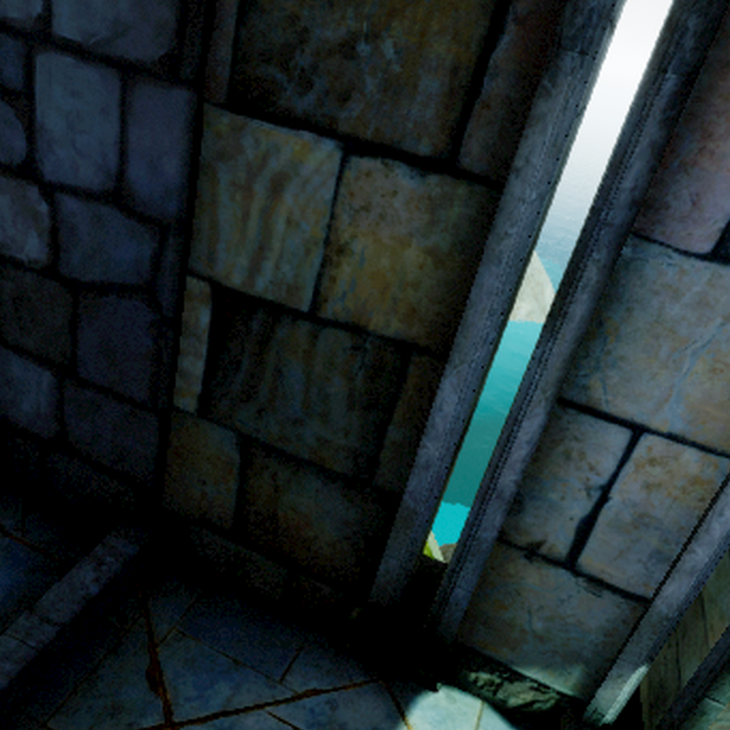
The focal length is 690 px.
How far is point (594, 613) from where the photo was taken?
2672mm

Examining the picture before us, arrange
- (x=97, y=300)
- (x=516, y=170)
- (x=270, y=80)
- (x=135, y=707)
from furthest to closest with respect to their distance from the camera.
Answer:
(x=97, y=300) → (x=135, y=707) → (x=270, y=80) → (x=516, y=170)

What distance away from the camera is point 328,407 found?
2730 mm

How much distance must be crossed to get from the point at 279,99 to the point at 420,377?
1087 millimetres

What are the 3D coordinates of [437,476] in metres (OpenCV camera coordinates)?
(0.27, 0.44, 2.67)

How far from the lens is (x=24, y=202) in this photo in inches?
111

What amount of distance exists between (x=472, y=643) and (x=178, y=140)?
235 cm

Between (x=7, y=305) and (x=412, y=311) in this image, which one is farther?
(x=7, y=305)

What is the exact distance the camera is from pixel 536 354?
94.0 inches

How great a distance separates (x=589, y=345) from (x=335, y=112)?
114 centimetres

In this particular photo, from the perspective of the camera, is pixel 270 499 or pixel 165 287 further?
pixel 270 499

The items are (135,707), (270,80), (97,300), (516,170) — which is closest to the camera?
(516,170)

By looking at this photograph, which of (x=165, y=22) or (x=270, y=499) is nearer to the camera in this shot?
(x=165, y=22)

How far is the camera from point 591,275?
2191 millimetres

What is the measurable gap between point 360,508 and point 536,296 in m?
41.4

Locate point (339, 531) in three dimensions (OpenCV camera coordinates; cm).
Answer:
(-12, 73, 294)

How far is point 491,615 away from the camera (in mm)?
2835

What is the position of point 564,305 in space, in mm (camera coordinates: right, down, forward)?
(629, -185, 2276)

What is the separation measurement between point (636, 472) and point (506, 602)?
0.79 m

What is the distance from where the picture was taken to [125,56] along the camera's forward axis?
8.00ft

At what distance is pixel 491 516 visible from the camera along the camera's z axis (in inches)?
103

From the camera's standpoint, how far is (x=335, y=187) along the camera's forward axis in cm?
240

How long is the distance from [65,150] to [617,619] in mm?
2807
